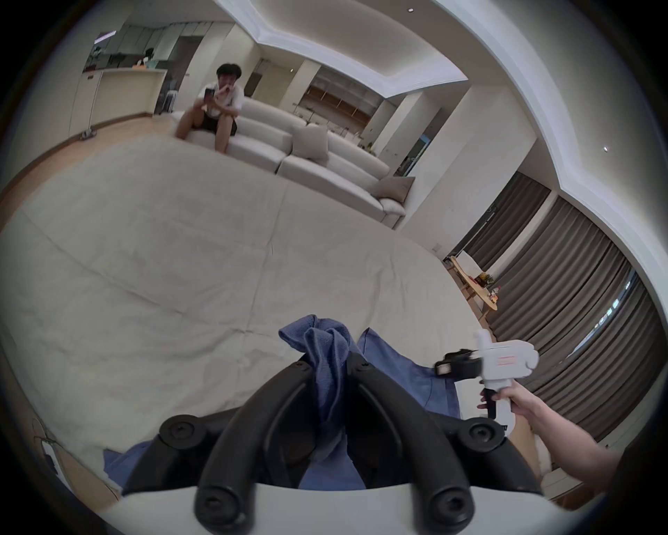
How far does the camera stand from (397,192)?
6.370 ft

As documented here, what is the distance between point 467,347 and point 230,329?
784 mm

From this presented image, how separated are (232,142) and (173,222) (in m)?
1.628

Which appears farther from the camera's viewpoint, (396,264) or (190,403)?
(396,264)

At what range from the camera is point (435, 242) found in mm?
2081

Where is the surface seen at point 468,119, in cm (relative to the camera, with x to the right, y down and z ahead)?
(137.7, -152.9, 133.1)

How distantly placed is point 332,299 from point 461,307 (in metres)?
0.765

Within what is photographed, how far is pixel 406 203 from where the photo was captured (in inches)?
78.45

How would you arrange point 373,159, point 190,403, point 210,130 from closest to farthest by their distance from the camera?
point 190,403 → point 210,130 → point 373,159

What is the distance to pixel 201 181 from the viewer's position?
51.6 cm

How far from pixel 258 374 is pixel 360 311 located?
0.935 feet

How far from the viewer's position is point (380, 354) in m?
0.394

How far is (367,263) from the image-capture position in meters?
0.661

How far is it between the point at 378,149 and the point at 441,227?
7.587 feet

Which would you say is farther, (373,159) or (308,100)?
(308,100)

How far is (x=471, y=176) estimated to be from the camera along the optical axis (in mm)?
1552

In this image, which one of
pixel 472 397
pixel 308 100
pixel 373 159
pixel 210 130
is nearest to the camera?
pixel 472 397

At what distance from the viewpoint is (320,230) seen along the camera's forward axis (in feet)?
2.169

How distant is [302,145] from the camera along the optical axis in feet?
6.052

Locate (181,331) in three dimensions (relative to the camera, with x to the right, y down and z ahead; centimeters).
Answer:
(-22.9, 9.5, 23.0)

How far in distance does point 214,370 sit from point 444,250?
249.2 cm

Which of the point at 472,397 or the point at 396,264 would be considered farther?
the point at 396,264

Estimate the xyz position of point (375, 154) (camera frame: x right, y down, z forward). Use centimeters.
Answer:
(80.6, -221.5, 338.7)
